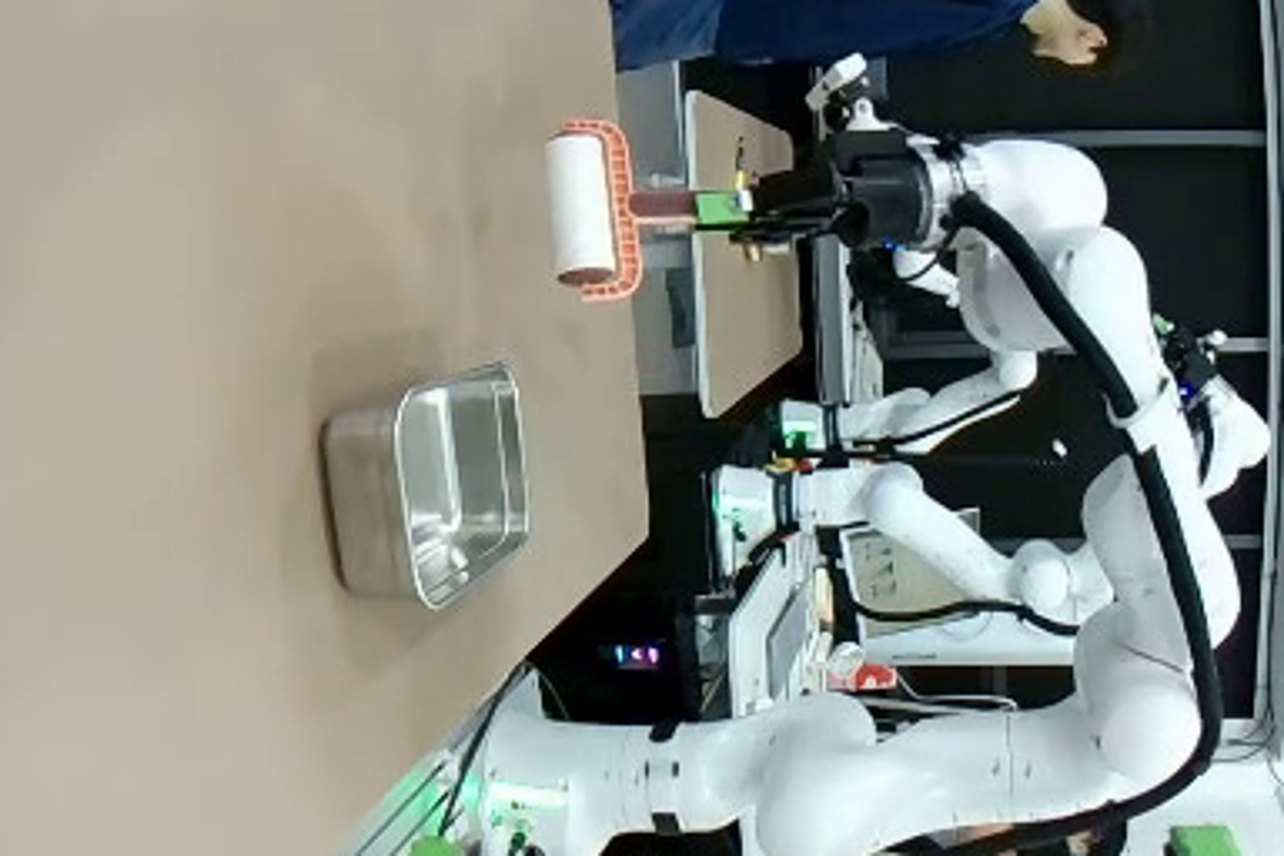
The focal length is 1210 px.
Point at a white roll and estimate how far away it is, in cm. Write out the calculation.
Position in the image: (580, 178)
Opposite edges: (574, 134), (587, 284)
Apparent span = √((587 - 574)² + (284 - 134)²) = 151 px
Real span ≈ 10.8 cm
Distance = focal length · real span / apparent span = 1210 · 10.8 / 151 = 86.5 cm
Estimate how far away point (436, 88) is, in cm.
78.8
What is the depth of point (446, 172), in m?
0.813
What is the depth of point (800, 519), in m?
2.303
